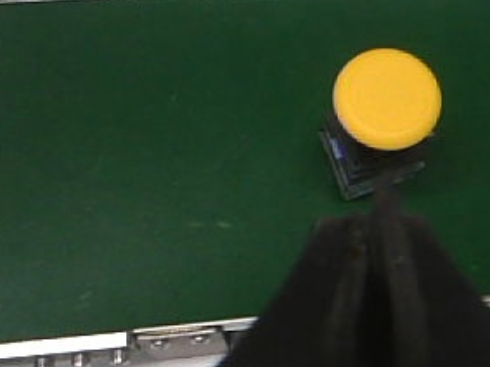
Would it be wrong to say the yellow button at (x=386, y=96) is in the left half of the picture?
yes
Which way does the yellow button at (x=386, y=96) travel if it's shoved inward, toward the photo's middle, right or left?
left
